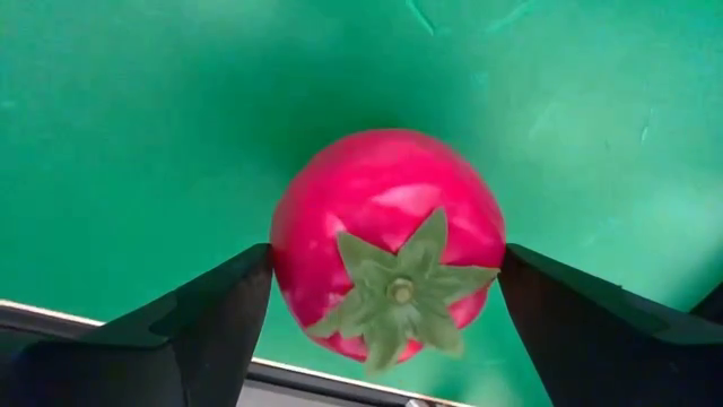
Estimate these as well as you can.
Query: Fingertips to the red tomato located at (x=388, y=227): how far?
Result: 2.2 centimeters
